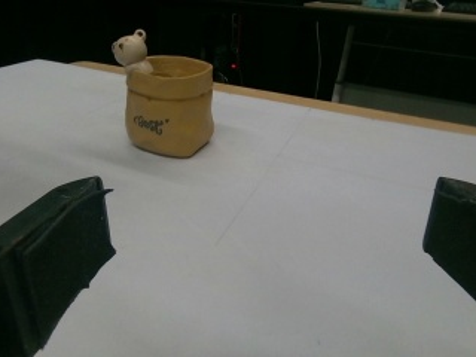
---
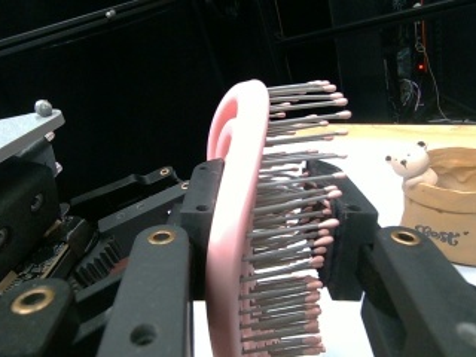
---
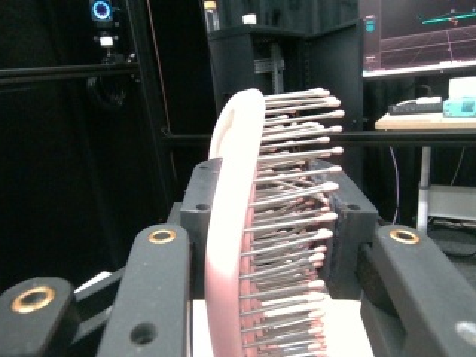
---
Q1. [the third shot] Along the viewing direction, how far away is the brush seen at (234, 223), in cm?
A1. Its depth is about 7.4 centimeters.

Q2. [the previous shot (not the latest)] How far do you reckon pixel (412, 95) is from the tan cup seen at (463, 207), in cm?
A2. ~180.5 centimeters

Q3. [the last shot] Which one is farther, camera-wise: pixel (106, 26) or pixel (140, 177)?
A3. My answer is pixel (140, 177).

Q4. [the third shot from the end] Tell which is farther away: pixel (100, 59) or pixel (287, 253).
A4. Probably pixel (100, 59).

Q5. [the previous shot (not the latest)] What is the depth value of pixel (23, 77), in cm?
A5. 95.7 centimeters.

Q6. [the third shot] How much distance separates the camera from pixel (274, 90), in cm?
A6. Around 190.9 centimeters.

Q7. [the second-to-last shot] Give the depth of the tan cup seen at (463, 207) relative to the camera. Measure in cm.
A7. Roughly 23.5 centimeters from the viewpoint.

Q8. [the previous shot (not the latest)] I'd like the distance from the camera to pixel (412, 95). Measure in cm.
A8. Around 177.8 centimeters.

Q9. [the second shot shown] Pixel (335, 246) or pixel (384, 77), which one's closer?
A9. Pixel (335, 246), it seems.

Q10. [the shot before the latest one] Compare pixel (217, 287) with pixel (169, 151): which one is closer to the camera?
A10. Closer: pixel (217, 287)

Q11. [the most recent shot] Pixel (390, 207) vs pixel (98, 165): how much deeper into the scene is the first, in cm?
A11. Pixel (390, 207) is farther by 31.0 centimeters.

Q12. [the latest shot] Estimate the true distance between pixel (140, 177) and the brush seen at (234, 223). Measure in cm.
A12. Around 144.2 centimeters, point to point.

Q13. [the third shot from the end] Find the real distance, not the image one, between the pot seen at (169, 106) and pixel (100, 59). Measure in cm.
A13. 139.4 centimeters or so.

